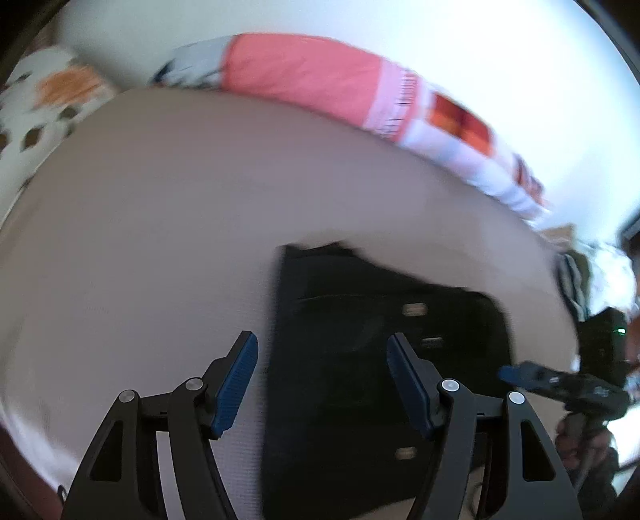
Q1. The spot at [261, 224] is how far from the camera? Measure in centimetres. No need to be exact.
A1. 26 centimetres

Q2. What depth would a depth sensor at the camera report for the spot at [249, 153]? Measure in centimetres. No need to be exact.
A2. 31 centimetres

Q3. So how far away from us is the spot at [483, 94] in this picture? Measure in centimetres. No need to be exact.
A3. 37 centimetres

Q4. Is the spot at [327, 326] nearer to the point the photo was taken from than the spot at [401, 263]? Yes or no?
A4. yes

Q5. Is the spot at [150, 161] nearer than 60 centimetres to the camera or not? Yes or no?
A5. yes

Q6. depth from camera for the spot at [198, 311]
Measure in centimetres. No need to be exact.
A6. 19 centimetres

